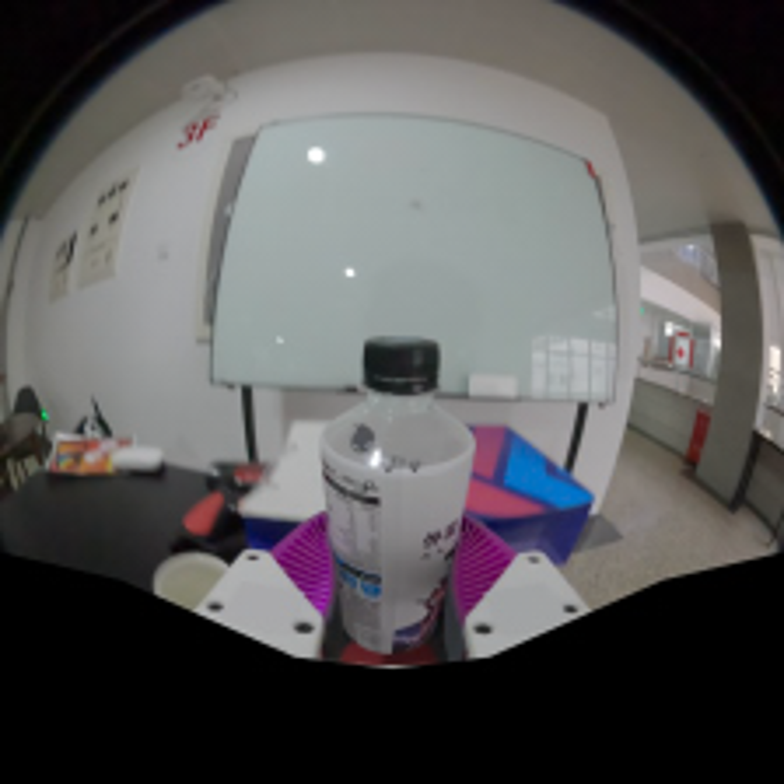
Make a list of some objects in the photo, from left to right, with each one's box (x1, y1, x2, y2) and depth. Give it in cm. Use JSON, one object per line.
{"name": "white cup", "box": [154, 553, 228, 609], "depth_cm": 17.9}
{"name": "red and black tool", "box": [172, 462, 266, 560], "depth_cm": 30.6}
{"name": "whiteboard", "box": [214, 116, 616, 402], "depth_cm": 73.3}
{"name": "blue and red box", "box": [466, 427, 595, 564], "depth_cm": 33.8}

